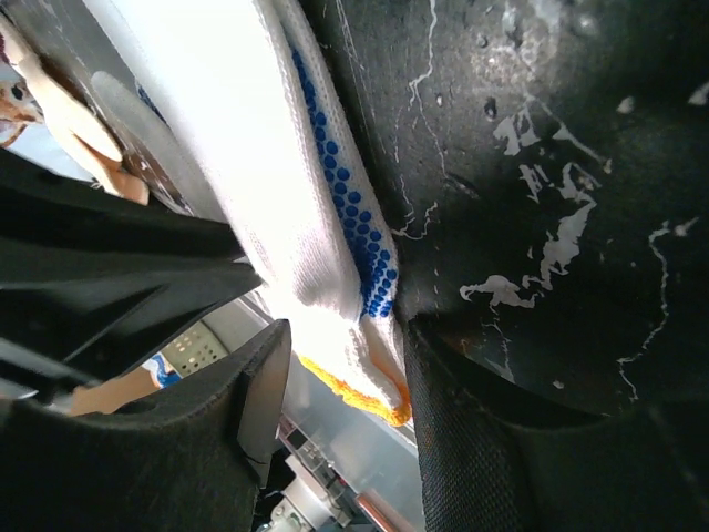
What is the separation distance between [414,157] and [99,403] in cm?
109.4

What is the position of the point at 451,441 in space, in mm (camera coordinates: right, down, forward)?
(17, 31, 78)

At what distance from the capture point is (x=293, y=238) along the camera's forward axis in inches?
5.08

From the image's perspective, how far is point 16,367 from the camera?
0.545ft

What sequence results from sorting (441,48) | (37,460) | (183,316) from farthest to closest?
(183,316) → (441,48) → (37,460)

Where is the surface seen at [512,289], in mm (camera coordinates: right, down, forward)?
(36, 4, 99)

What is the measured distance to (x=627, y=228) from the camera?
0.224 ft

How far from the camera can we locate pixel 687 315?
7.0 centimetres

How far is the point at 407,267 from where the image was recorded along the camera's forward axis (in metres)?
0.128

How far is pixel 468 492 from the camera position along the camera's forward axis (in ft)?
0.221

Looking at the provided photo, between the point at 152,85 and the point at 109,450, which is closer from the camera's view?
the point at 109,450

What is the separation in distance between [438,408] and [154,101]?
5.74 inches

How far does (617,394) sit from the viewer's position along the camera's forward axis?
3.75 inches

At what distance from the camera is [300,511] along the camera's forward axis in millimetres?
918

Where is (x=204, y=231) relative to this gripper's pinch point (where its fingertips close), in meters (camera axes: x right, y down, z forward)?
(-0.061, -0.036, 0.032)

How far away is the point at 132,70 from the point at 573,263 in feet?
0.526

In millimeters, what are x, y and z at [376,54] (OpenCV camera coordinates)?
(4, -42, 84)

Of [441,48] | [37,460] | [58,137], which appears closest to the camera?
[37,460]

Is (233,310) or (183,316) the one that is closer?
(183,316)

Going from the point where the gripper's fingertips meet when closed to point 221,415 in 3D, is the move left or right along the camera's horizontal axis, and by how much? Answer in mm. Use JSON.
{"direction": "left", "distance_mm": 20}

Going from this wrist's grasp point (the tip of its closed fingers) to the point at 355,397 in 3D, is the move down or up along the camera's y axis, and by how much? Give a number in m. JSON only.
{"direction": "down", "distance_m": 0.033}

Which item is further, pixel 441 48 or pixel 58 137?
pixel 58 137

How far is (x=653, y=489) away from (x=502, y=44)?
0.060m

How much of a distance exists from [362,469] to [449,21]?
1.618 ft

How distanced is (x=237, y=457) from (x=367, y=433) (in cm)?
27.0

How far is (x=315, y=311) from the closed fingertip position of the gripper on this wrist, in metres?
0.013

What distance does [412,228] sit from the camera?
11.3cm
